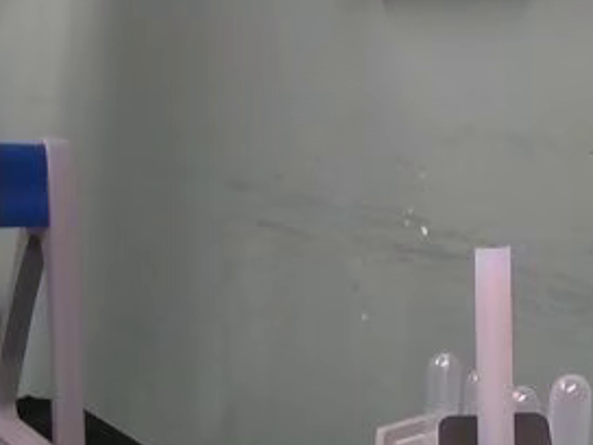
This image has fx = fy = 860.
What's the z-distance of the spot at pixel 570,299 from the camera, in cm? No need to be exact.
About 78 cm from the camera.
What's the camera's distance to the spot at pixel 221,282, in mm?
Estimated at 1242 mm.
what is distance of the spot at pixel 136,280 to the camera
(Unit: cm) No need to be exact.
Somewhere near 143 cm.
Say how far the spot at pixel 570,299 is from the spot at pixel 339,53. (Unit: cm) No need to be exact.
Roughly 42 cm.
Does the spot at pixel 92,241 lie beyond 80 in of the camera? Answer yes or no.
no
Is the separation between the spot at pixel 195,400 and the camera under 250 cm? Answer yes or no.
yes
